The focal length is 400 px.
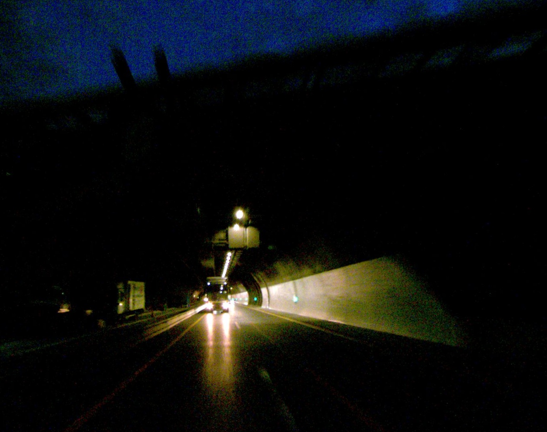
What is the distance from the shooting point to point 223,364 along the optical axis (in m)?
9.44

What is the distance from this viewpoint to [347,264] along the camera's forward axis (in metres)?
20.1

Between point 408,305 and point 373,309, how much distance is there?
3266 millimetres

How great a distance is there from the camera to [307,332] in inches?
689

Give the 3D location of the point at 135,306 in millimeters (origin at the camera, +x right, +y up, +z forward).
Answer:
(-10513, -6626, 28698)

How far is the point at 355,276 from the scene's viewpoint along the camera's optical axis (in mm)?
19548

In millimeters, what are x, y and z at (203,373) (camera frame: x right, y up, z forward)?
(-1502, -3365, 8064)

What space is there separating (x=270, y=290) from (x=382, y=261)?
124 feet

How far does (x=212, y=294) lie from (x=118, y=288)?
1835cm

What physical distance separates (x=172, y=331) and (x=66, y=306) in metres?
5.21

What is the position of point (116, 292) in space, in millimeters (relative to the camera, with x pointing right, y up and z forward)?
(-10488, -4915, 25210)

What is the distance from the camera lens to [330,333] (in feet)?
54.8

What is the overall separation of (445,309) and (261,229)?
18872 millimetres

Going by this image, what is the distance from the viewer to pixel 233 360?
33.2 feet

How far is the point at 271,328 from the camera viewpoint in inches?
789

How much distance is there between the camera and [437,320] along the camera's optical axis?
1216cm

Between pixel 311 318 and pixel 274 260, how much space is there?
11614 millimetres

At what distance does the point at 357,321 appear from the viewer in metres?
18.8
